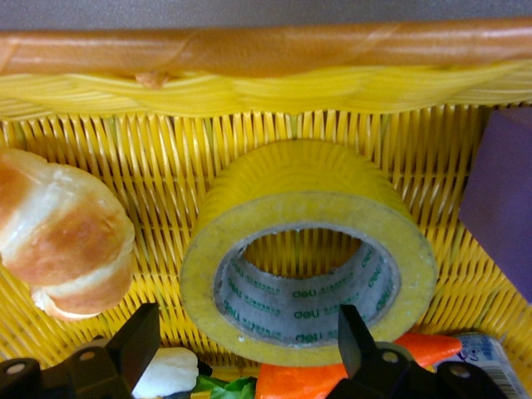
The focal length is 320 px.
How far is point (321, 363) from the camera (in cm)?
17.3
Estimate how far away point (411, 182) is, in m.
0.169
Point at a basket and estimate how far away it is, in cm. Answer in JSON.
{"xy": [154, 130], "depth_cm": 15.4}
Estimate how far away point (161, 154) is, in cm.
16.1
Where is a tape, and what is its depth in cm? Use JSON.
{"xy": [300, 184], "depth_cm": 12.0}
